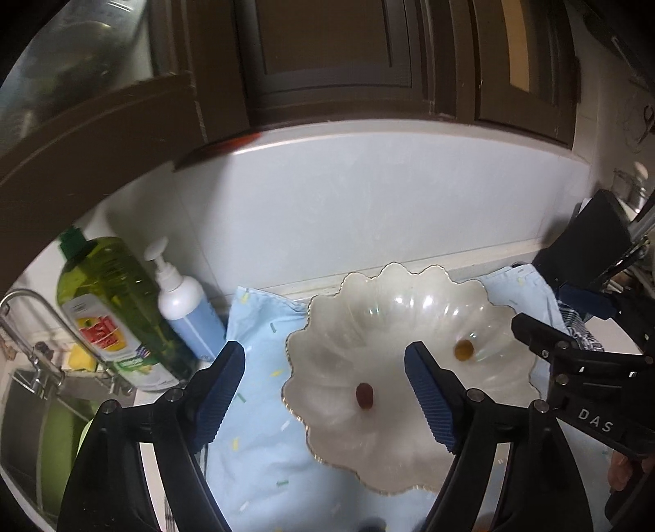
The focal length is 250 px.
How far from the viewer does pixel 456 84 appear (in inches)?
9.62

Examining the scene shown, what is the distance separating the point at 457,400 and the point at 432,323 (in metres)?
0.270

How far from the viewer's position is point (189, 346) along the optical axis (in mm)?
284

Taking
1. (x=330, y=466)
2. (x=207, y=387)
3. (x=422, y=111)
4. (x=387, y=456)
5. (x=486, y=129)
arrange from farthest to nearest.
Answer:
1. (x=422, y=111)
2. (x=486, y=129)
3. (x=387, y=456)
4. (x=330, y=466)
5. (x=207, y=387)

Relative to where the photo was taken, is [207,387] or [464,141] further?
[464,141]

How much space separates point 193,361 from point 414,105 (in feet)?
1.681

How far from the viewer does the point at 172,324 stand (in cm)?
25.3

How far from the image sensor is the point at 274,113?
298 millimetres

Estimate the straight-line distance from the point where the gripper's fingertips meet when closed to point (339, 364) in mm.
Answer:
176

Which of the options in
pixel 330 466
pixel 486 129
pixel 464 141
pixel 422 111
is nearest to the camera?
pixel 330 466

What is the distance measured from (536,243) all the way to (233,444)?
0.623 metres

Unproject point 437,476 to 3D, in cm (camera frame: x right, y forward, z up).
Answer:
(10.0, 15.4, -17.7)

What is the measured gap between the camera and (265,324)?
0.342 meters

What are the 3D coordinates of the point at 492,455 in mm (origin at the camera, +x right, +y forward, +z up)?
(45, 43, -48)

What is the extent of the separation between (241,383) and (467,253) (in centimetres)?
39.0

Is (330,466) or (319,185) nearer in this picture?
(330,466)

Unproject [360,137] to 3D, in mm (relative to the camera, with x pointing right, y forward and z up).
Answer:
(37, 230, 145)

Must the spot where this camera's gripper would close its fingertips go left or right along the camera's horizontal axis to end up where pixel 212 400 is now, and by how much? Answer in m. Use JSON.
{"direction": "left", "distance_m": 0.040}

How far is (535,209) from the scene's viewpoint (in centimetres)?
32.9

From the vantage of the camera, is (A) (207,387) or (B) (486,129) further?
(B) (486,129)

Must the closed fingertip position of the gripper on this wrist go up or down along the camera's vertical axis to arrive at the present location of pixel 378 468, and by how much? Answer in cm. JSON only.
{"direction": "down", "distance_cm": 13.4}

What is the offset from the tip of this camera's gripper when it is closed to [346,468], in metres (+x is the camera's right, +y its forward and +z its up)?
(0.018, 0.032, -0.121)

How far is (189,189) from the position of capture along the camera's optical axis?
22.9cm

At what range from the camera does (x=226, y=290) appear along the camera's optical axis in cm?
33.0

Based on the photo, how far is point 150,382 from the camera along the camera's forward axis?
0.253 m

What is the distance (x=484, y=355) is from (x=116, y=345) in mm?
437

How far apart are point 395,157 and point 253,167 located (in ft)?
0.502
